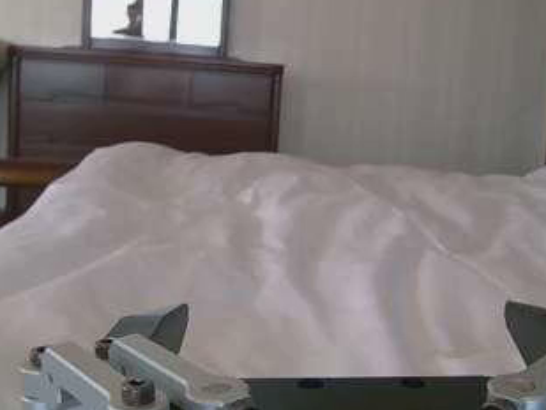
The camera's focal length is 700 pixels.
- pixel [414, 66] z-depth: 11.9 feet
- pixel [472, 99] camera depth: 12.1 feet
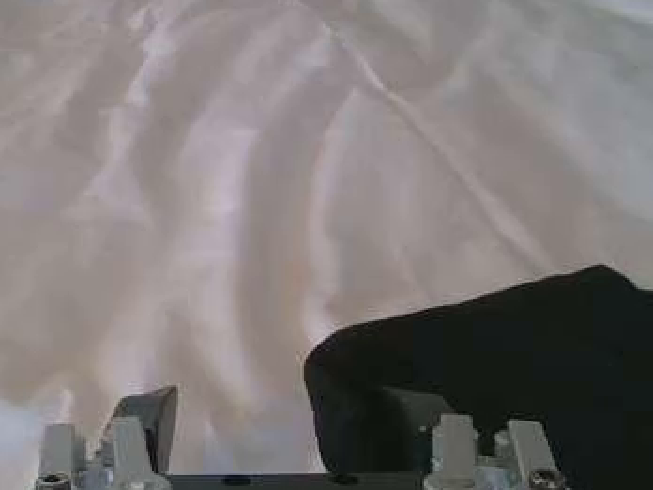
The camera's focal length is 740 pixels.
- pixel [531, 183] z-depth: 1.4 feet
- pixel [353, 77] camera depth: 1.9 feet
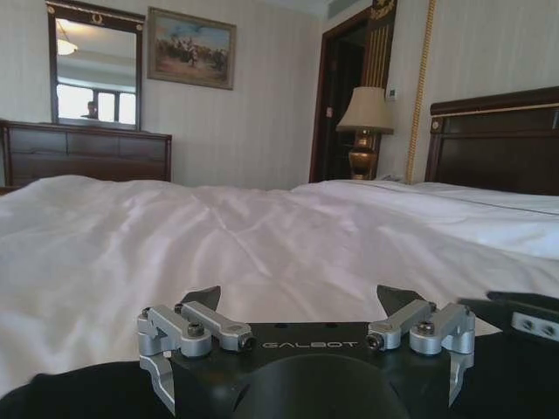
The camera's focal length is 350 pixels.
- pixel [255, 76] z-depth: 11.5 feet
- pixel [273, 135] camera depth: 12.2 feet
